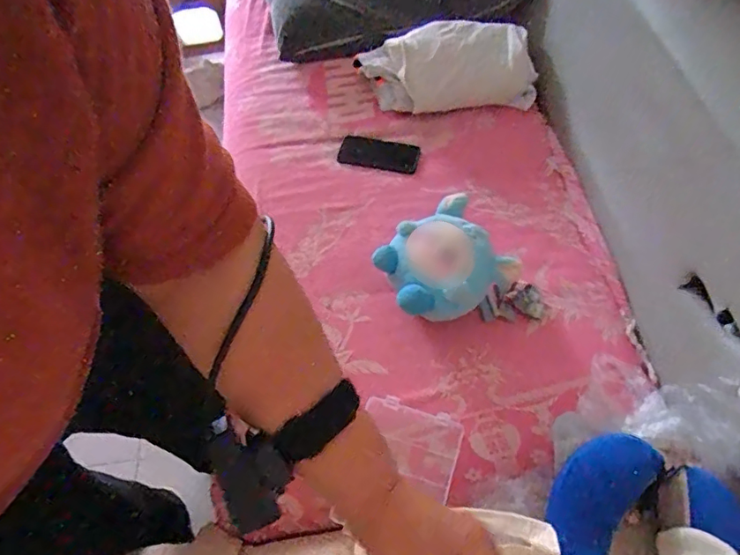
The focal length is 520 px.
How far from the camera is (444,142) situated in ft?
3.520

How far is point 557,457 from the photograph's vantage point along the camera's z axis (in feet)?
2.426

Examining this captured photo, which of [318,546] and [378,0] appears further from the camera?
[378,0]

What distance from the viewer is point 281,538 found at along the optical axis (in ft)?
2.451

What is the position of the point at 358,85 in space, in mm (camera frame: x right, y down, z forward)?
(-23, -410, 1123)

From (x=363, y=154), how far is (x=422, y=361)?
17.72 inches

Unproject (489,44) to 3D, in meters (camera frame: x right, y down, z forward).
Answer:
(0.248, -0.480, 1.080)

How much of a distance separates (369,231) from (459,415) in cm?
36.7

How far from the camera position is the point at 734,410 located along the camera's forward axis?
688mm

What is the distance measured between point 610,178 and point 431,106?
388mm

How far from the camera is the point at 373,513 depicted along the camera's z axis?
33.5cm

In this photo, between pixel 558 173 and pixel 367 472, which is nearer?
pixel 367 472

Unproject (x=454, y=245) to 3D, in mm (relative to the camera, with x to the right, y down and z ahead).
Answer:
(129, -48, 786)

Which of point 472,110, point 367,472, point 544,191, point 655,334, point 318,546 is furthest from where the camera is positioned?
point 472,110

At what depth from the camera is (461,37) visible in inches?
41.86

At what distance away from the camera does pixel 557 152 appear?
1045 millimetres

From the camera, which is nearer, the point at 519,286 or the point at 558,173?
the point at 519,286

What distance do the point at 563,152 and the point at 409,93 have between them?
33.3 cm

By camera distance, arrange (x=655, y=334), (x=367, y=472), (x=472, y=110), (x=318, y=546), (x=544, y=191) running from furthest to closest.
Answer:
(x=472, y=110), (x=544, y=191), (x=655, y=334), (x=318, y=546), (x=367, y=472)

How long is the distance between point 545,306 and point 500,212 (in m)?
0.212

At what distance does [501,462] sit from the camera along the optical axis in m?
0.747

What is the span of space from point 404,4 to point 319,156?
16.07 inches

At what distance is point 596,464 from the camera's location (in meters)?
0.655
